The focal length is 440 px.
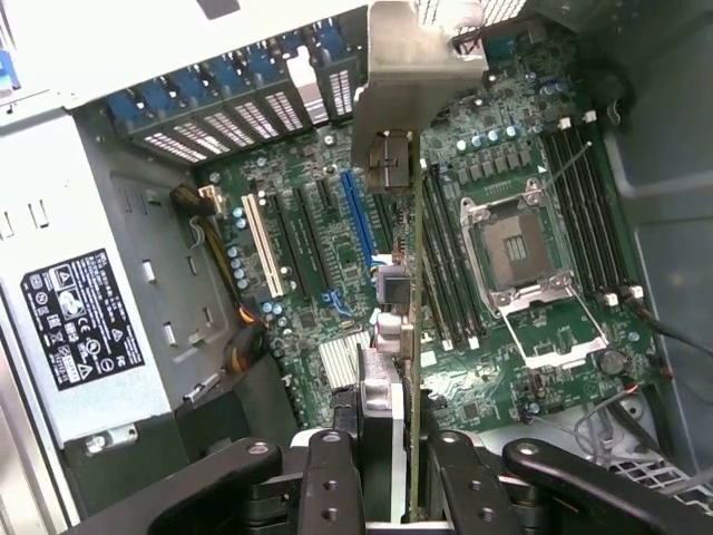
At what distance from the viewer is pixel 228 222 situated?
0.369 meters

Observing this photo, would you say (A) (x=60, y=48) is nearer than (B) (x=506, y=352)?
Yes

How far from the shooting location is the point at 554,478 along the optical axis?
0.091m

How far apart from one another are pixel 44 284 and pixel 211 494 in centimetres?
20.1

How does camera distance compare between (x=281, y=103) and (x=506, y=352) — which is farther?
(x=506, y=352)

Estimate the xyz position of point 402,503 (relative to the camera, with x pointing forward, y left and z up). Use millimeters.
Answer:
(117, -13, -62)

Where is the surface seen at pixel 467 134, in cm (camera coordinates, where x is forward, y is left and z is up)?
(35.7, -9.1, 11.3)

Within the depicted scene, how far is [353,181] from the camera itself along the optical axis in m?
0.358

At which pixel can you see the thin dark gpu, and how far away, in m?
(406, 79), 0.090 m

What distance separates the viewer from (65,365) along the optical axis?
231 millimetres

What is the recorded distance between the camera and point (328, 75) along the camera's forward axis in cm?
26.7

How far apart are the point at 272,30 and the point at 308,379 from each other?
0.870 feet

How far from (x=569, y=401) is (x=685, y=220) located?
0.170 meters

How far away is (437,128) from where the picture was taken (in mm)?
358

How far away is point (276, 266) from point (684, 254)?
0.300 metres

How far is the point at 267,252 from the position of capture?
1.165ft

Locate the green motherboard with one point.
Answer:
[525, 333]

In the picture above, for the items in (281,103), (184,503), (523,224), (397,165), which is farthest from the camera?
(523,224)

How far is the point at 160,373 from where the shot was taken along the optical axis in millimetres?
232
